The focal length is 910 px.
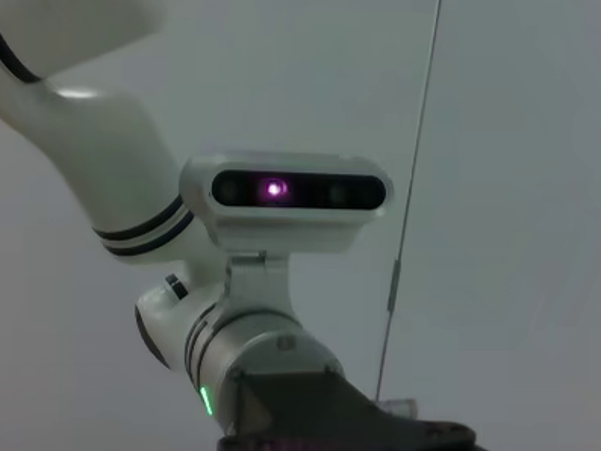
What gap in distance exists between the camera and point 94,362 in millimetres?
755

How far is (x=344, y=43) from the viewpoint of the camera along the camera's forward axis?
727 millimetres

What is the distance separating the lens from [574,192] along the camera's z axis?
0.732 meters

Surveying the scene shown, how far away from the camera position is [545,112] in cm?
72.8

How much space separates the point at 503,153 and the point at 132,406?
364 mm

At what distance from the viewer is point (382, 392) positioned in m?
0.751

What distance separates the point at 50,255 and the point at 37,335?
6.6 cm

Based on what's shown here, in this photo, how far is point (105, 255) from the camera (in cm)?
74.7

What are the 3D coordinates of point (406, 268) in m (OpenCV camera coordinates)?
(0.086, 0.035, 0.742)

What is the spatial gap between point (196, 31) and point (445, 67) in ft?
0.660

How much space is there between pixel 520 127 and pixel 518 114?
11 mm

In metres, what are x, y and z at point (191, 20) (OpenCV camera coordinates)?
(-0.087, -0.163, 0.730)

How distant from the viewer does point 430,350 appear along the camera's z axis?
74.7 cm

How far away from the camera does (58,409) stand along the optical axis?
2.491ft

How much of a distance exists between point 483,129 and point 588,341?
0.629 feet

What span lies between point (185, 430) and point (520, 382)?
0.904 feet

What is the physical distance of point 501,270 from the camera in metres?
0.739

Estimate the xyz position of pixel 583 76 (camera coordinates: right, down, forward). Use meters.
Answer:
(0.225, -0.119, 0.724)
